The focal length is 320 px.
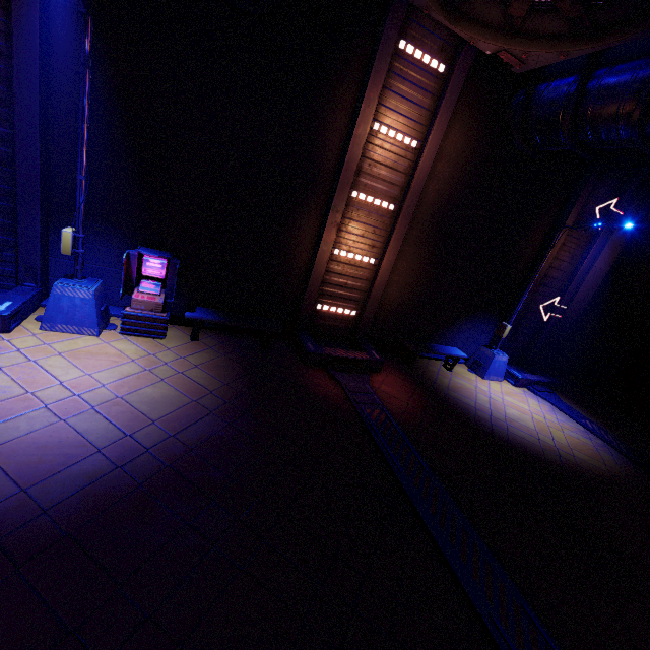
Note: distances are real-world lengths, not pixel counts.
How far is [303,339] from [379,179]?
16.3 feet

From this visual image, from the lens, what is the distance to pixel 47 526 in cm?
365

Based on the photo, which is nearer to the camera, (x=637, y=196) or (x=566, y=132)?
(x=566, y=132)

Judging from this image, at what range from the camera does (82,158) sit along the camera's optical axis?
6.21 metres

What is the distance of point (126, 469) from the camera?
15.0ft

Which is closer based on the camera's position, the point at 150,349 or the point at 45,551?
the point at 45,551

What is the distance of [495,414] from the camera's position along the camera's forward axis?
9.64m

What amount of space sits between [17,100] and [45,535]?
7.48 m

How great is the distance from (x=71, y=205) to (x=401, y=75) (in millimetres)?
8429

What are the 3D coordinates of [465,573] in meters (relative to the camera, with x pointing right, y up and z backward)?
(1.99, -3.51, -4.59)

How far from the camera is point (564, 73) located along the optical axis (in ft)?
28.9

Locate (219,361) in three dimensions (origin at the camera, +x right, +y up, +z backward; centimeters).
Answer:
(-252, -87, -780)

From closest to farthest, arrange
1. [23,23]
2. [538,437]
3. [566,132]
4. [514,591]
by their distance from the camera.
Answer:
[514,591] < [23,23] < [566,132] < [538,437]

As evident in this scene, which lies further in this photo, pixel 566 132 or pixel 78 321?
pixel 566 132

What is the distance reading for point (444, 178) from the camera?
980 centimetres

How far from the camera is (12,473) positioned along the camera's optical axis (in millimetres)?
4055

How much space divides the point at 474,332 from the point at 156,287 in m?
11.4

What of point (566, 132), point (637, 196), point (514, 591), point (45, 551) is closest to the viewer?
point (45, 551)

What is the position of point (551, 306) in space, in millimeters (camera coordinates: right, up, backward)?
(9418, 780, -13484)

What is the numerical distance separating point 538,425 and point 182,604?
10.3 m

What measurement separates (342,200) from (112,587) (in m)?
8.53

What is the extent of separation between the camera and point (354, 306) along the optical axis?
34.6 ft

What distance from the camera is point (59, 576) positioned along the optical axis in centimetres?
329
